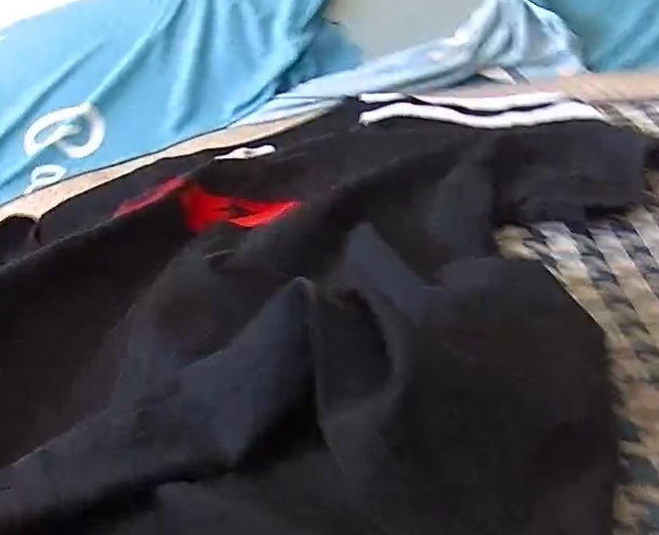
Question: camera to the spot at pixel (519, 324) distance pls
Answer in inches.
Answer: 10.6

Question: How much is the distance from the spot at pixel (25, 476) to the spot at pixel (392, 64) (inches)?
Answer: 17.4

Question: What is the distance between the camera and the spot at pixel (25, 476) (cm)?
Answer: 25.3

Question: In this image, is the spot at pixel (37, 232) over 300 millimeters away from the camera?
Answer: Yes

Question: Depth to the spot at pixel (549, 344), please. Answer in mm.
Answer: 259

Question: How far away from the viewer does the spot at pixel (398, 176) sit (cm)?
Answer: 42.7

